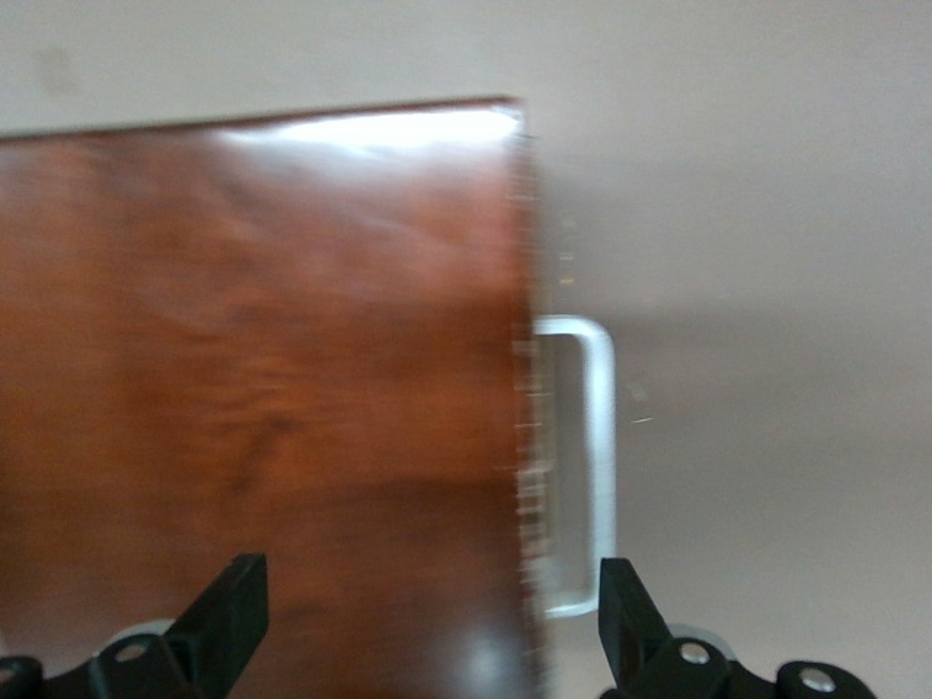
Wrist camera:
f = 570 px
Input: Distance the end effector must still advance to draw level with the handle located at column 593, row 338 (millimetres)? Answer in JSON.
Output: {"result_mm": 265}
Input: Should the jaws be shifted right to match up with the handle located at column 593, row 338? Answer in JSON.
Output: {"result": true}
